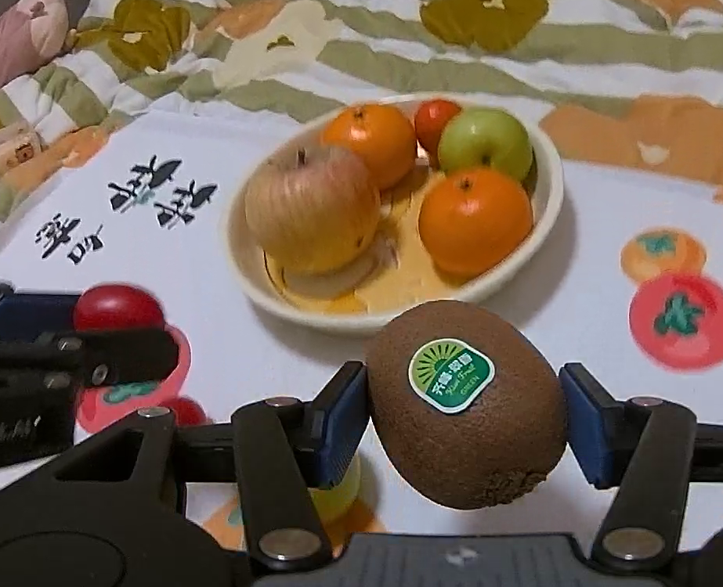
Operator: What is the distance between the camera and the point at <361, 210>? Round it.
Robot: 30 cm, roughly.
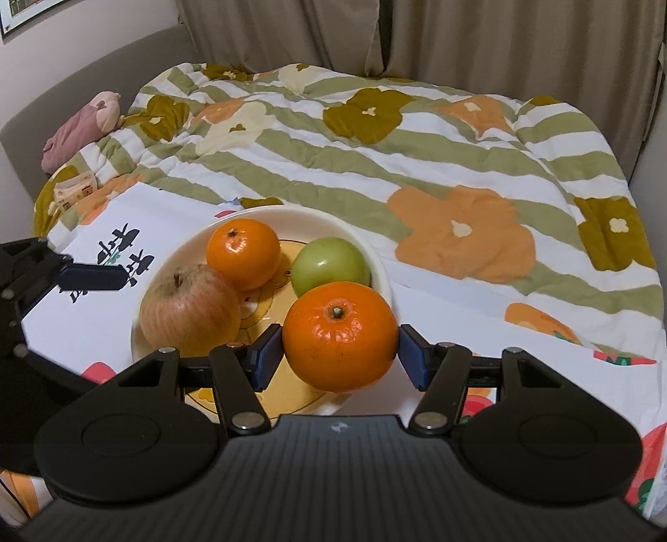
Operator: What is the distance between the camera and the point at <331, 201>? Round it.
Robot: 60 cm, roughly.
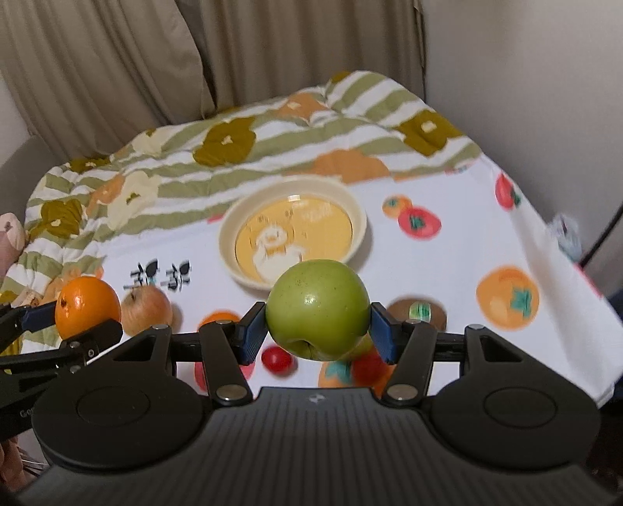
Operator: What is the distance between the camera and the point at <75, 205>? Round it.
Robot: 89 cm, roughly.
